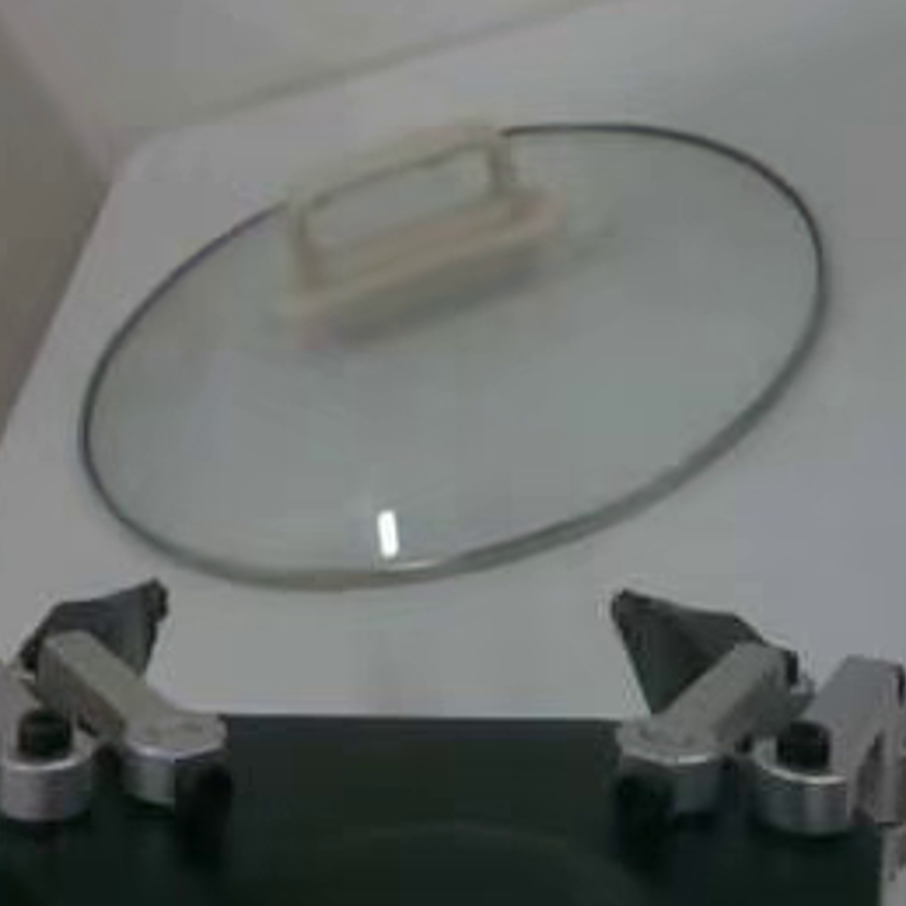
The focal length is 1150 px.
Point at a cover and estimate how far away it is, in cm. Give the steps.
Location: (456, 362)
Edges: (92, 479), (814, 221)
Apparent span = √((814 - 92)² + (479 - 221)²) = 767 px
Actual span ≈ 27.4 cm
Distance = focal length · actual span / apparent span = 1150 · 27.4 / 767 = 41.1 cm
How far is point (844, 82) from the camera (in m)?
0.493
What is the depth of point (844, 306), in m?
0.372
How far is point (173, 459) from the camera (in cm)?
40.8
